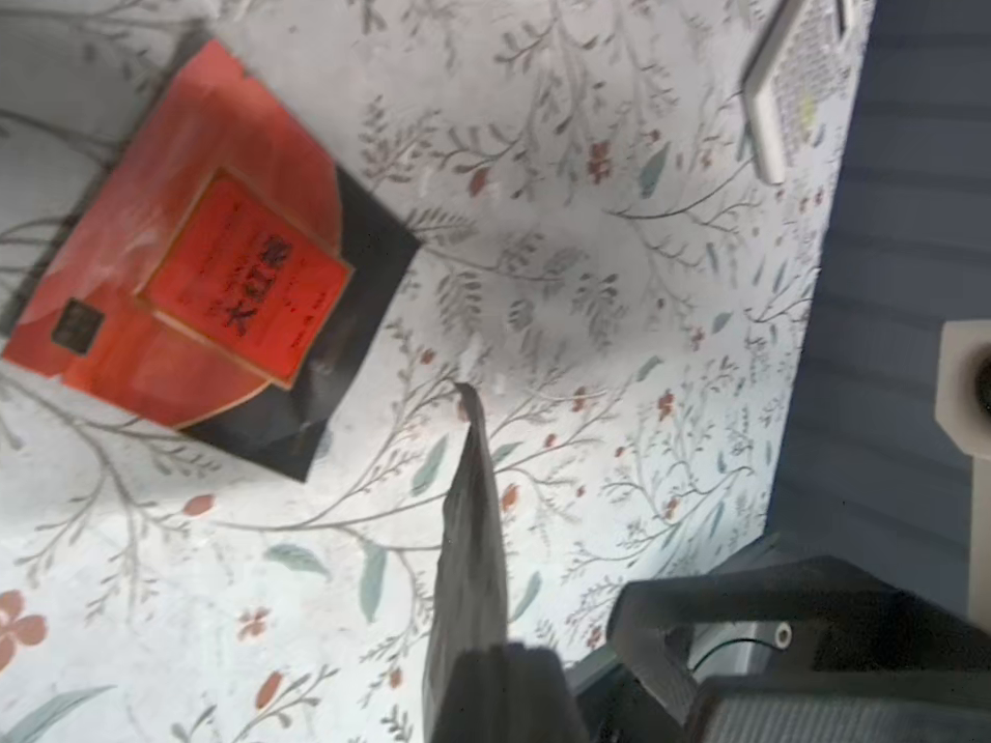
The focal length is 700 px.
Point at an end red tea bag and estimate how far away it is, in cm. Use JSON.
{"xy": [219, 283], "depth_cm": 17.6}
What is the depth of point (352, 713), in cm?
25.1
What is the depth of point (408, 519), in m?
0.253
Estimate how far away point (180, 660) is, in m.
0.192
